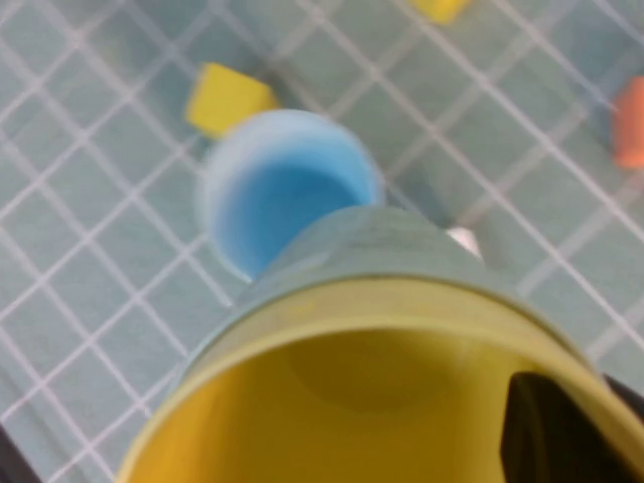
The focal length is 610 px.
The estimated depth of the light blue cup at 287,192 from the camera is 12.7 inches.
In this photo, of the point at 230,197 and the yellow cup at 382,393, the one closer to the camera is the yellow cup at 382,393.
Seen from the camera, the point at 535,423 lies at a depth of 3.7 inches.
